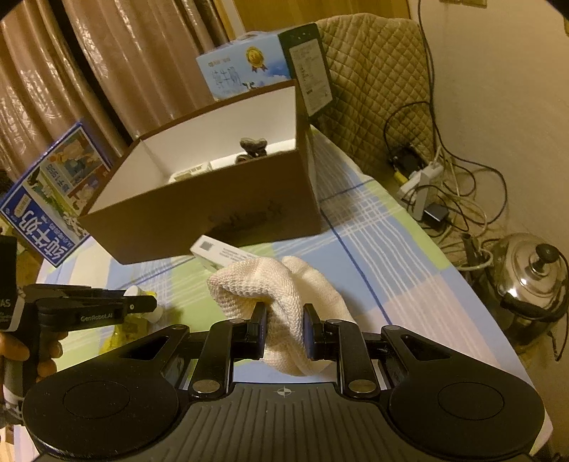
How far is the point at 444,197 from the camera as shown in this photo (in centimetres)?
69.1

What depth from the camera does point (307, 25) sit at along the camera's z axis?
0.381 m

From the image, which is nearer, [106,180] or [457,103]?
[106,180]

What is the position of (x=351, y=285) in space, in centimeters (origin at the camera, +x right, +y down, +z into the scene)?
(6.7, 4.0, 26.2)

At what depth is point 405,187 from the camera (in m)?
0.702

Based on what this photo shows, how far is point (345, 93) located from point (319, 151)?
1.049 feet

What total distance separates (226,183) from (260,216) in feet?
0.190

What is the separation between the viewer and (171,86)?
122.1cm

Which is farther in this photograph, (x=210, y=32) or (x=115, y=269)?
(x=210, y=32)

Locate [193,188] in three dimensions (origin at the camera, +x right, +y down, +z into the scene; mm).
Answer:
(-95, -60, 264)

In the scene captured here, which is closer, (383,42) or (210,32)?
(383,42)

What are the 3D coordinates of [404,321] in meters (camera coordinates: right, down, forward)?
(0.109, 0.069, 0.220)

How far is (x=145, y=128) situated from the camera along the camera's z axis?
1.329 m

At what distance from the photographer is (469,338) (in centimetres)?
18.5

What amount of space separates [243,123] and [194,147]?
116 millimetres

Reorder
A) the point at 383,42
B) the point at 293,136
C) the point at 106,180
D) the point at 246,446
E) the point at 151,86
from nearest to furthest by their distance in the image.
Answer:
the point at 246,446 < the point at 106,180 < the point at 293,136 < the point at 383,42 < the point at 151,86

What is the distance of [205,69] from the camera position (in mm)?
514

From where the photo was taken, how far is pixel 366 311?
0.782ft

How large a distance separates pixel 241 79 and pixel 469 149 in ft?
2.164

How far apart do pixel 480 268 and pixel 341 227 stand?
29.6 centimetres

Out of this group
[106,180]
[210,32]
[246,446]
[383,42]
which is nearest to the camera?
[246,446]

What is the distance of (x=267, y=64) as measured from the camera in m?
0.416

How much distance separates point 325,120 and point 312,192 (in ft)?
1.547
